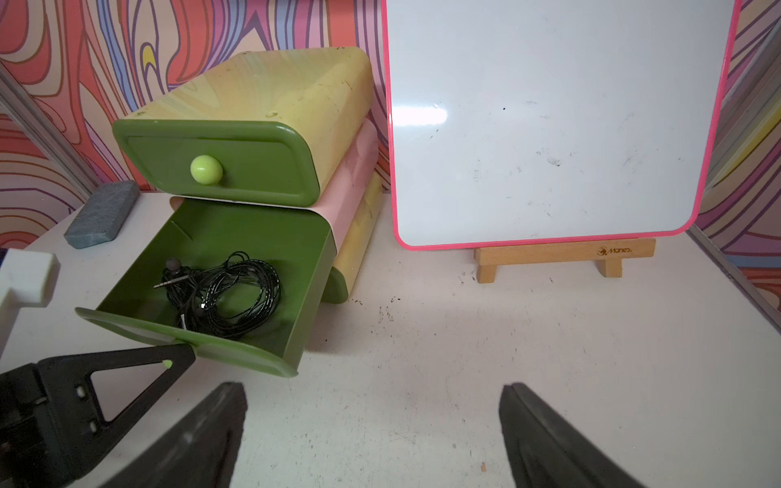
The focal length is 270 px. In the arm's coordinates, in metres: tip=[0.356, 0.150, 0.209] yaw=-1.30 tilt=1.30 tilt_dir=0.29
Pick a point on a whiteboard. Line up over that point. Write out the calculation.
Whiteboard: at (551, 102)
Where the gripper would land: below the image
Offset right in the image ≈ 0.188 m
Offset up in the image ≈ 0.282 m
Image right, in the arm's axes = (cos(yaw), sin(yaw)) = (cos(-1.30), sin(-1.30)) = (0.267, -0.964)
Image up, in the arm's axes = (-sin(yaw), cos(yaw)) = (0.964, 0.267)
Move = offset right · image right + offset up · image up = 0.188 · (0.267, -0.964) + 0.282 · (0.964, 0.267) = (0.322, -0.106) m
Goal = tip + move = (0.356, 0.150) + (0.322, -0.106) = (0.678, 0.044) m
Distance to move = √(0.322² + (-0.106)²) = 0.339 m
Lined up before moving (within 0.02 m)? 0.339 ≥ 0.02, so no
